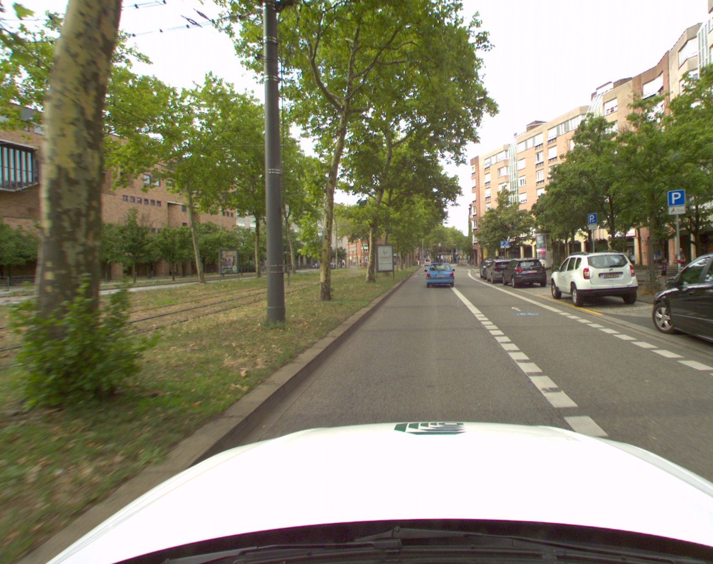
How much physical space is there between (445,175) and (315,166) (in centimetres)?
2128

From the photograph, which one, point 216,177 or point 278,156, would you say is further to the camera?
point 216,177

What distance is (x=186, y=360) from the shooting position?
6.15 metres

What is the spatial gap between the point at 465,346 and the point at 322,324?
325cm

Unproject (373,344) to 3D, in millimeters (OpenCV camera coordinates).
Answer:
(378, 1134, 7893)

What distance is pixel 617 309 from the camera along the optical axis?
11014 mm

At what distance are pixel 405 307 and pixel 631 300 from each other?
6.94 meters

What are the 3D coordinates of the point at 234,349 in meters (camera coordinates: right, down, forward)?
(-1.75, 0.99, 6.75)

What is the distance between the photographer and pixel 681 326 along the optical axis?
23.1 ft

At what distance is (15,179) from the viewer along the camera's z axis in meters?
56.3

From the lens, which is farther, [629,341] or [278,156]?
[278,156]

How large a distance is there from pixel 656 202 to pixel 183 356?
48.4ft

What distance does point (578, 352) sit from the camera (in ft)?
20.8

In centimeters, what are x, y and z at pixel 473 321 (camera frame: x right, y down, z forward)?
(285, 96, 994)

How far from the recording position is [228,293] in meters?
24.0

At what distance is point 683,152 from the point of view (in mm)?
11474

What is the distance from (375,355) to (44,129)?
486cm

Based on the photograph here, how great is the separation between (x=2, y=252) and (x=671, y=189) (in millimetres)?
57337

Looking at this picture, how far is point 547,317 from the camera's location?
404 inches

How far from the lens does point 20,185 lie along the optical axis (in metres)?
56.8

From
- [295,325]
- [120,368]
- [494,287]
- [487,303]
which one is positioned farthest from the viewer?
[494,287]

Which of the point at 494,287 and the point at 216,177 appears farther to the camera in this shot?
the point at 216,177

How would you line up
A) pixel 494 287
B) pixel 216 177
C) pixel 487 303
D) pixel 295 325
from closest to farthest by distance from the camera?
1. pixel 295 325
2. pixel 487 303
3. pixel 494 287
4. pixel 216 177
